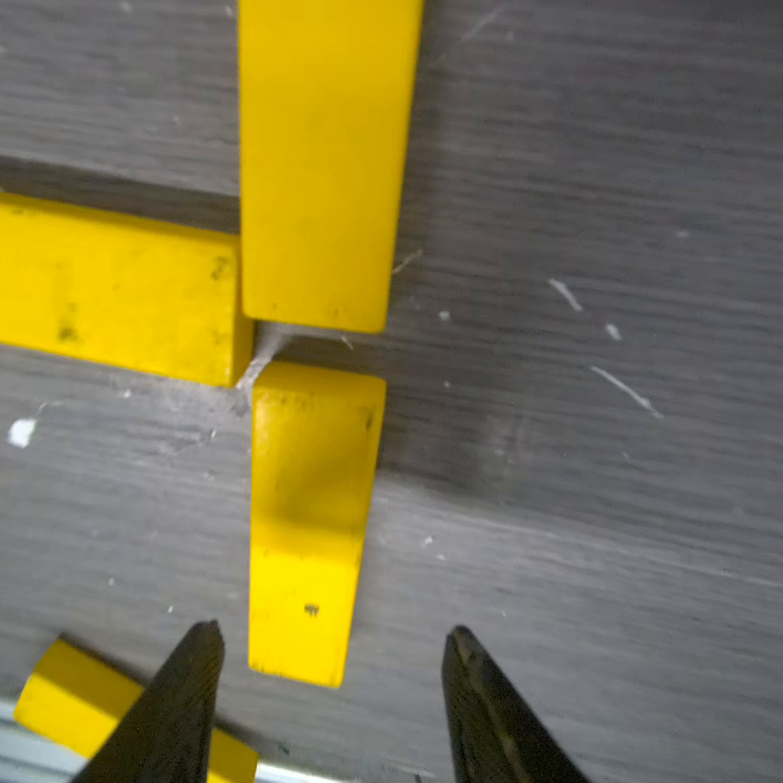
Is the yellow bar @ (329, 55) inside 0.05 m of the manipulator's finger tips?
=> No.
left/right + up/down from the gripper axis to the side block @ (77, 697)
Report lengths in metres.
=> Left 0.096 m / down 0.069 m.
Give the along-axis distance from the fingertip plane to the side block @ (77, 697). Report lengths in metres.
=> 0.029 m.
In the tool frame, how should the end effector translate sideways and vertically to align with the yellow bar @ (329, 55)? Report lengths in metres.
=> Left 0.004 m / up 0.101 m.
